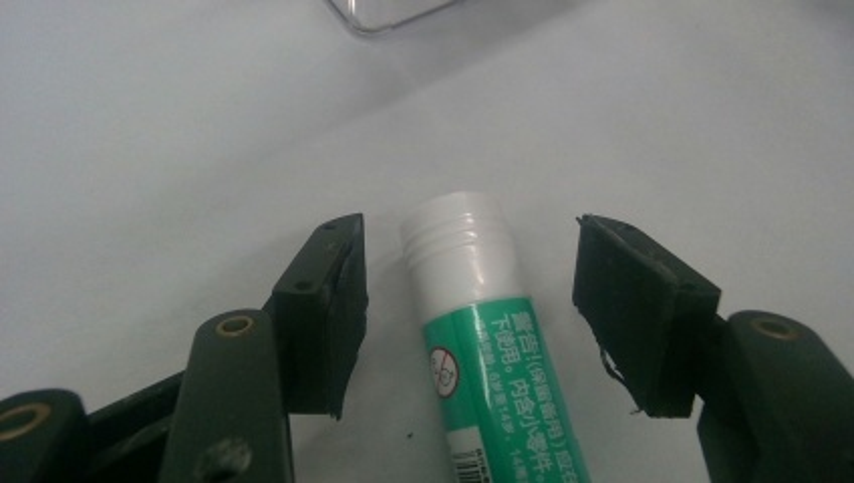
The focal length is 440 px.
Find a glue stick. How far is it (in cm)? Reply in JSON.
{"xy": [510, 439], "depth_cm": 7.9}
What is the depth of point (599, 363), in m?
0.11
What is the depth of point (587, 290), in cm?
9.2
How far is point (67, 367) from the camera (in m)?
0.10
